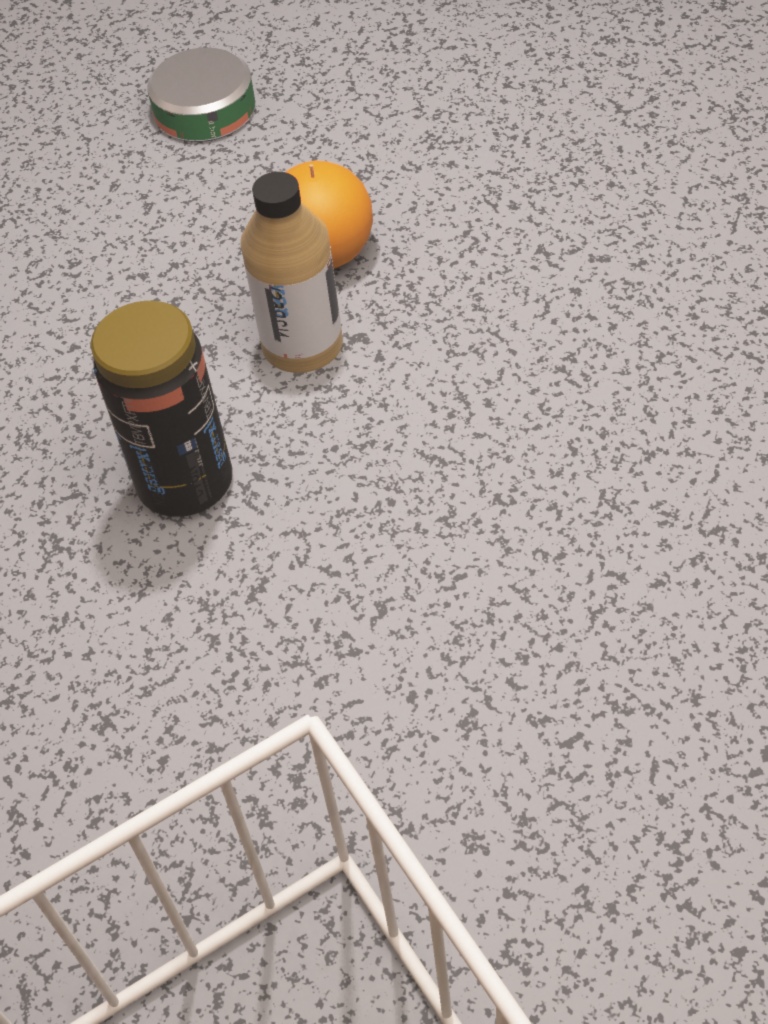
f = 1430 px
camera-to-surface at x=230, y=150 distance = 1.155 m.
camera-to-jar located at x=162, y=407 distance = 0.844 m.
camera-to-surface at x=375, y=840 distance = 0.650 m.
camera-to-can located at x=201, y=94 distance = 1.144 m.
